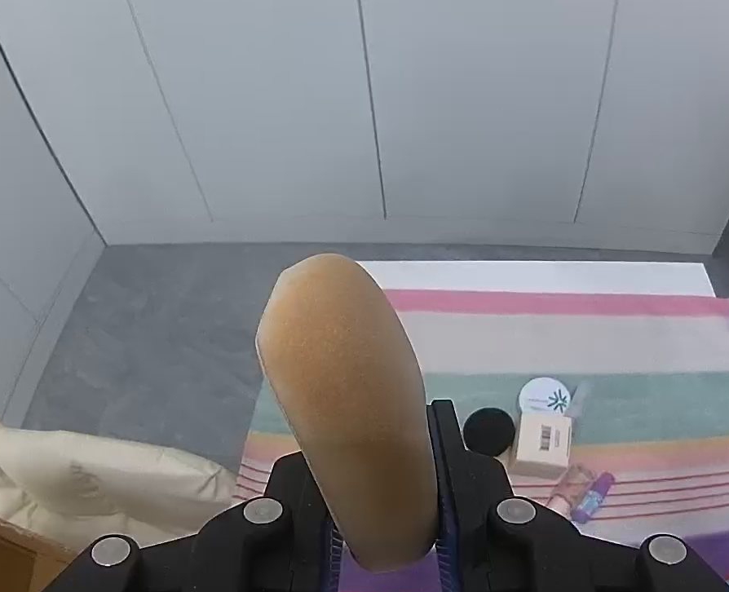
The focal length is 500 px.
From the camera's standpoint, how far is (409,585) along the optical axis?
0.410 metres

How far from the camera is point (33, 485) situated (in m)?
0.467

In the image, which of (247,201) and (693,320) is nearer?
(693,320)

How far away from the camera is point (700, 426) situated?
45.6cm

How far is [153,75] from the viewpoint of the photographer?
961 millimetres

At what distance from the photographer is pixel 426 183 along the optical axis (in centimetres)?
112.6

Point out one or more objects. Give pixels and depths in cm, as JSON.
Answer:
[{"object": "barcode", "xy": [543, 442], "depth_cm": 43.7}, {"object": "green emblem", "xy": [556, 398], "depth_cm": 49.1}, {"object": "black disc", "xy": [488, 428], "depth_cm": 48.9}, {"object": "little purple tube", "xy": [594, 497], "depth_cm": 42.0}, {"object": "grey floor", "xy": [142, 334], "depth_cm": 121.4}]

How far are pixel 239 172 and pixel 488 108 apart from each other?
0.604m

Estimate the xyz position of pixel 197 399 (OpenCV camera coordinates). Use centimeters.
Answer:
(-37.9, 23.6, 108.1)

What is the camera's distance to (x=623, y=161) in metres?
0.983

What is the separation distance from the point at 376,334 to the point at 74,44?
1.205 meters

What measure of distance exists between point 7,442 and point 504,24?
1007 millimetres

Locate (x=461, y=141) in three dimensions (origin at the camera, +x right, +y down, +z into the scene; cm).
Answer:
(20.5, -33.0, 102.2)

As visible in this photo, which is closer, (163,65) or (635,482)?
(635,482)

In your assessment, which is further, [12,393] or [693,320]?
[12,393]

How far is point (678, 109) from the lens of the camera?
0.847 m

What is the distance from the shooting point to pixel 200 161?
3.773ft

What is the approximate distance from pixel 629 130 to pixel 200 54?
916 mm
